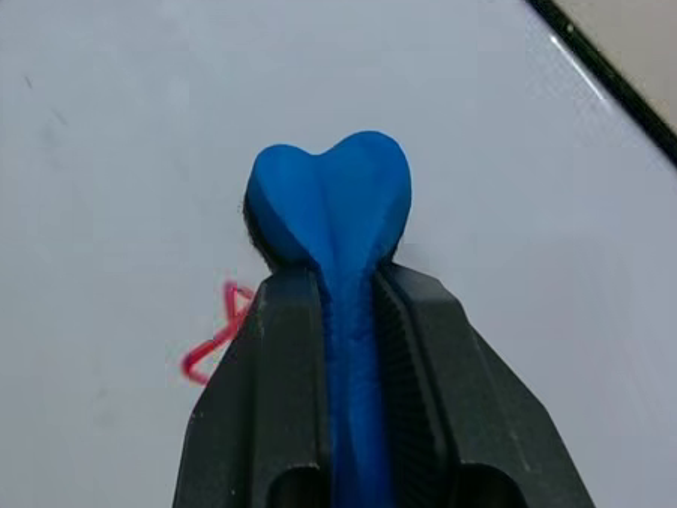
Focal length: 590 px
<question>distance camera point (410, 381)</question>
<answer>0.072 m.</answer>
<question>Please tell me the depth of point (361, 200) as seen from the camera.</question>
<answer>0.105 m.</answer>
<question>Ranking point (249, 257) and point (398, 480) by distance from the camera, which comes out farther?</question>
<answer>Point (249, 257).</answer>
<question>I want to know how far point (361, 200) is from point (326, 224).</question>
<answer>0.008 m.</answer>
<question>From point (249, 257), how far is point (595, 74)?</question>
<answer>0.078 m.</answer>
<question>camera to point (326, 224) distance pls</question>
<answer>0.103 m.</answer>
